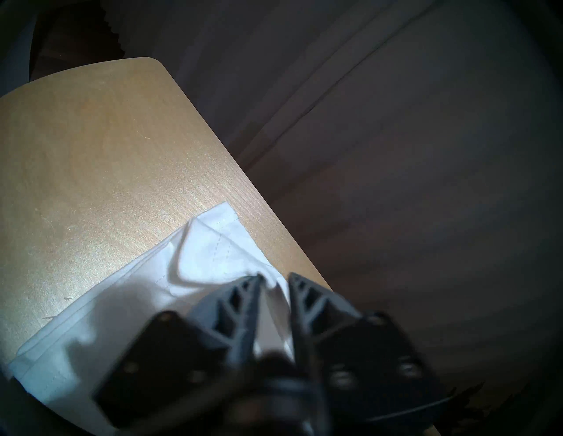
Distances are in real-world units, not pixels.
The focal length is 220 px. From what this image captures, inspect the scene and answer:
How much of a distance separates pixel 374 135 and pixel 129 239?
0.69 meters

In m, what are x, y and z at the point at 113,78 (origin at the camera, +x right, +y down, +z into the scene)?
(-0.190, -0.161, 0.204)

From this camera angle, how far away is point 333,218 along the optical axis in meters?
0.87

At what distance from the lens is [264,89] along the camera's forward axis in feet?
2.46

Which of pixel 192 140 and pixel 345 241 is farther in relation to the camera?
pixel 345 241

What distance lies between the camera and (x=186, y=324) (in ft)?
0.25

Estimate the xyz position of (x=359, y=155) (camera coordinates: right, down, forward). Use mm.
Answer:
(271, -203, 697)

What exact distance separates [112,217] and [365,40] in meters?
0.72

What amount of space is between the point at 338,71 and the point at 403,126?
25.7 centimetres

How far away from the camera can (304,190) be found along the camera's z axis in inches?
34.67

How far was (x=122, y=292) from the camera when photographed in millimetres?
147

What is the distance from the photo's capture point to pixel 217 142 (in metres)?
0.27

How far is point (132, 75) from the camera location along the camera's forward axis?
0.22 m

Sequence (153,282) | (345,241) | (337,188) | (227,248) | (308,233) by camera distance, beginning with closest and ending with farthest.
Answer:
(153,282), (227,248), (337,188), (345,241), (308,233)

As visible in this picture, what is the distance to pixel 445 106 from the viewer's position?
497 millimetres

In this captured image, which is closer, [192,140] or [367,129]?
[192,140]

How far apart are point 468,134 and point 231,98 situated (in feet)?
2.72

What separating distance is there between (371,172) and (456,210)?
0.29 m

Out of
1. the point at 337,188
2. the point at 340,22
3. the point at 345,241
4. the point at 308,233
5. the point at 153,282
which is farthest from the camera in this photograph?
the point at 308,233

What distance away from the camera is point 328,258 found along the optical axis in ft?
3.24

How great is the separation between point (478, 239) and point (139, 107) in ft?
2.98

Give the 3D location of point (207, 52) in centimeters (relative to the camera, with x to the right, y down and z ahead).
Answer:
(-28.3, -66.3, 77.4)

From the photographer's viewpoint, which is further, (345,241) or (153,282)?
(345,241)
